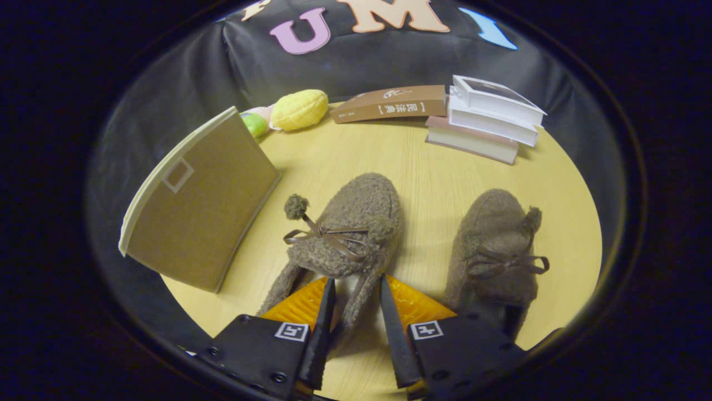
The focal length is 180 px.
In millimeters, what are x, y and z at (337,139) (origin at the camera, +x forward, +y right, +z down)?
(351, -45, -161)

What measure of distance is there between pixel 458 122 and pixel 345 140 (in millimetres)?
218

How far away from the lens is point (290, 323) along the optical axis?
68 millimetres

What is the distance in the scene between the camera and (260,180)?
0.887ft

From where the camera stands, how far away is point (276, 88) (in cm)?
64.2

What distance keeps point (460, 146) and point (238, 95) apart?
1.05m

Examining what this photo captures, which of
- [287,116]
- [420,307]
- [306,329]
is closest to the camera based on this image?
[306,329]

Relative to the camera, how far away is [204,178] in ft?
0.55

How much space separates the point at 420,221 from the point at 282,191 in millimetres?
228

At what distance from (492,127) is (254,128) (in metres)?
0.58

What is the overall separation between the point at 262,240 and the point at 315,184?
0.13 metres

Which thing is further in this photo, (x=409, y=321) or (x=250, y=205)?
(x=250, y=205)

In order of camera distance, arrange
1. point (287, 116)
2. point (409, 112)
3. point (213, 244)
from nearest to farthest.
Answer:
point (213, 244) → point (409, 112) → point (287, 116)

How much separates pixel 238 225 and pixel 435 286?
282mm

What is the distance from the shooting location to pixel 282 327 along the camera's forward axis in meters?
0.06

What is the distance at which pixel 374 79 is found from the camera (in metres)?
0.55

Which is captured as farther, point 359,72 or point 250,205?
point 359,72

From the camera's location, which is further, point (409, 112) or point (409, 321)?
point (409, 112)

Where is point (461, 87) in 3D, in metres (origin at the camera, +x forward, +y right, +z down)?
(0.253, 0.212, -0.288)

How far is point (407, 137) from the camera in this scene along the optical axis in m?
0.31

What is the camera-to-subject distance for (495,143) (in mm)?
223

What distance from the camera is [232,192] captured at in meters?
0.22

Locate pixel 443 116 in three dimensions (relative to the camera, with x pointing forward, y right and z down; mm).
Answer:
(277, 156, -195)
